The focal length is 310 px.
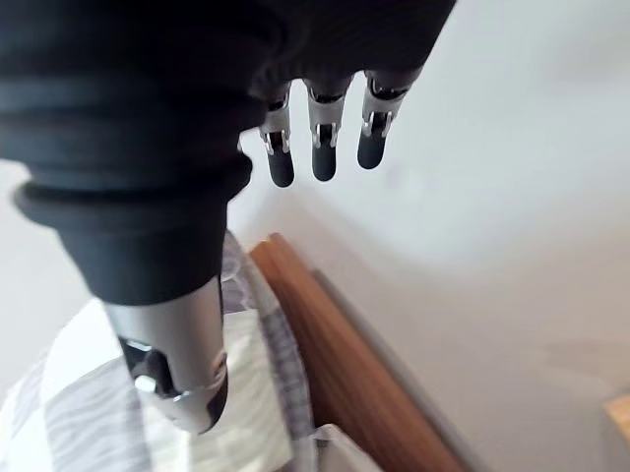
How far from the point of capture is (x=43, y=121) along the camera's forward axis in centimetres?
4.8

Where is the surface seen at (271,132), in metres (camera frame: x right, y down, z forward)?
(-0.015, -0.062, 0.163)

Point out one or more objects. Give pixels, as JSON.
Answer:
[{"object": "plain pale wall", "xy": [512, 167]}, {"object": "wooden headboard", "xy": [345, 364]}]

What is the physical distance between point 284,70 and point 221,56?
2.7 cm

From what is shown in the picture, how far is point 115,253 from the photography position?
0.202ft

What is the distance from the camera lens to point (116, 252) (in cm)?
6.2

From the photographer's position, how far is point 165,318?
2.85 inches

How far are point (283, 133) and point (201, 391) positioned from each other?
0.431 feet

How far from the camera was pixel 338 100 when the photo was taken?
151 millimetres

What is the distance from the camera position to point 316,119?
168 mm

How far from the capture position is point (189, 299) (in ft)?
0.239

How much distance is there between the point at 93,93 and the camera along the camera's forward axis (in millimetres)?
46

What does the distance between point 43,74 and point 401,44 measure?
0.245 ft

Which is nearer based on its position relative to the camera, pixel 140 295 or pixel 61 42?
pixel 61 42

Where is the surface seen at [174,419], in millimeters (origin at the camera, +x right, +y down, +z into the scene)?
(-36, 49, 90)

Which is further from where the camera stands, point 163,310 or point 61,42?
point 163,310

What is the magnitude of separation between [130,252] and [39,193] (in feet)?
0.058
